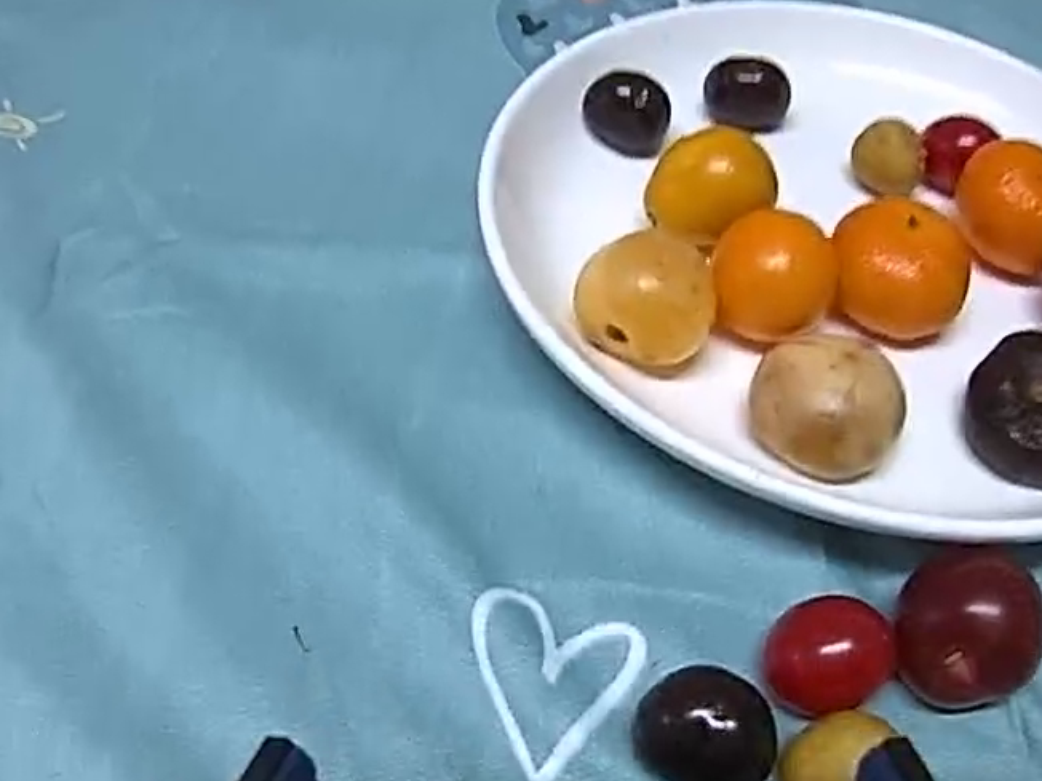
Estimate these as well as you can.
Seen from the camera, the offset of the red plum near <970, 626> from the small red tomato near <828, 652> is 0.033 m right, 0.005 m up and 0.004 m back.
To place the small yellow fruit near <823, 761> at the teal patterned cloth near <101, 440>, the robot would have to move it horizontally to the left in the image.
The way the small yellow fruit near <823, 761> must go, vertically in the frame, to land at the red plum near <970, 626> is up.
